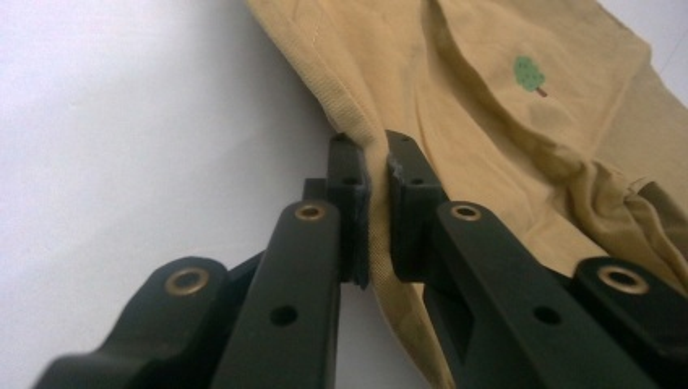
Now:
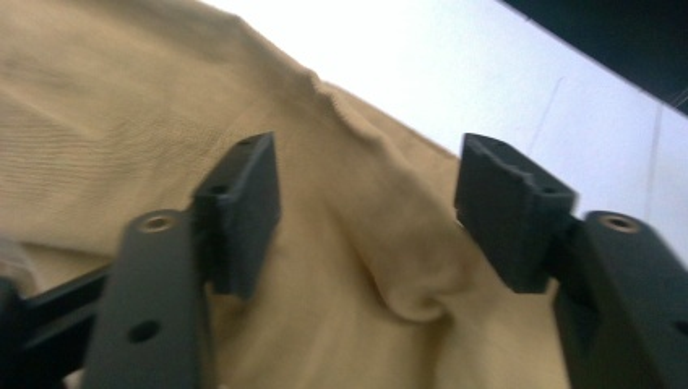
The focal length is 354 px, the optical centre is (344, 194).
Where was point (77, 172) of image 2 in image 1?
out of view
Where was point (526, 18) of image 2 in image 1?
out of view
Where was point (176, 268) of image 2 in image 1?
on the gripper
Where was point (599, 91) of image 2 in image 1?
out of view
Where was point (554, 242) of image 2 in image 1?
on the gripper
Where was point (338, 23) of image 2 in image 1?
out of view
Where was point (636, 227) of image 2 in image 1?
on the gripper
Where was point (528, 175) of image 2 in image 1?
on the gripper
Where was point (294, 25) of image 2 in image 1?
out of view
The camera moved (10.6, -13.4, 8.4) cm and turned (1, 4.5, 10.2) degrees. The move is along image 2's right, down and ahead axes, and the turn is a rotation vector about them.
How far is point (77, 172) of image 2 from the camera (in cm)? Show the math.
Same point in image 1: out of view, so can't triangulate
Estimated depth: about 14.8 cm
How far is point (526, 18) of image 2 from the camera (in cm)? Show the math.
Same point in image 1: out of view, so can't triangulate
Estimated depth: about 33.4 cm
